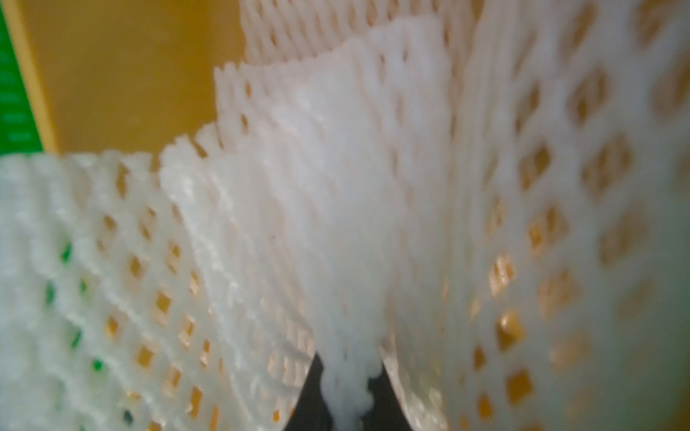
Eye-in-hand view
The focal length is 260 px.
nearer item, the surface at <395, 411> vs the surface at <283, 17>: surface at <395, 411>
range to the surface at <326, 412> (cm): 6.5
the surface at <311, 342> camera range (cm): 8.9
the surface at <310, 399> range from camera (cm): 6.7
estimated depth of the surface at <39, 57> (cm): 6.0
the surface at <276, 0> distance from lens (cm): 9.3
